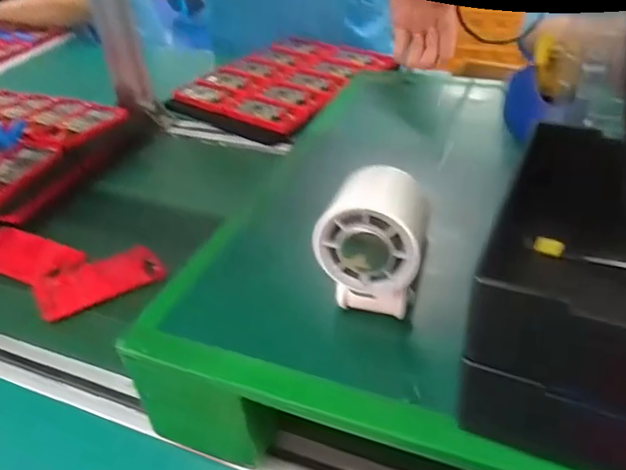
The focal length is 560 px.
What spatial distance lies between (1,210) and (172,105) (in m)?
0.32

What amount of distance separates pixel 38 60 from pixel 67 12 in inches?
5.78

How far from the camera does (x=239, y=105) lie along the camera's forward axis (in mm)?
848

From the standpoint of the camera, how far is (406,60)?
2.062 ft

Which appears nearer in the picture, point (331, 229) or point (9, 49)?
point (331, 229)

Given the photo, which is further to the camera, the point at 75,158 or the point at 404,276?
the point at 75,158

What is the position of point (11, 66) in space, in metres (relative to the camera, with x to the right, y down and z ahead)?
(-0.601, -0.336, 1.115)

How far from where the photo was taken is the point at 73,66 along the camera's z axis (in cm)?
124.5

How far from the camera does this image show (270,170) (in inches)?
20.73

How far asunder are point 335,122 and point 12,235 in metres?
0.39

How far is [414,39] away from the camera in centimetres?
63.8

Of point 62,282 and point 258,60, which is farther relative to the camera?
point 258,60

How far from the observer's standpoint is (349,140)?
594mm

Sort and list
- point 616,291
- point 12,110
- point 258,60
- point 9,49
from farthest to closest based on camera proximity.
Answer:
point 9,49 > point 258,60 > point 12,110 > point 616,291

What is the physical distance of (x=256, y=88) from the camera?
88.4cm

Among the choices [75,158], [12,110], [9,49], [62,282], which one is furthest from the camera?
[9,49]

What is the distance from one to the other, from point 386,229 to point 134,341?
0.18 metres

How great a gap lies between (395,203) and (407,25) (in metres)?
0.38

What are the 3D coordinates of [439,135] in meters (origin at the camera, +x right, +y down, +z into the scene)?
(0.138, -0.108, 0.609)

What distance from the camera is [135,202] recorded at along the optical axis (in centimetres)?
94.8

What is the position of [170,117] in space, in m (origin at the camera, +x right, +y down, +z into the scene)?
(-0.215, -0.178, 0.846)

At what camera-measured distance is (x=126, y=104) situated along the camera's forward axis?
2.704 ft

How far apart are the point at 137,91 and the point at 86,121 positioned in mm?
96
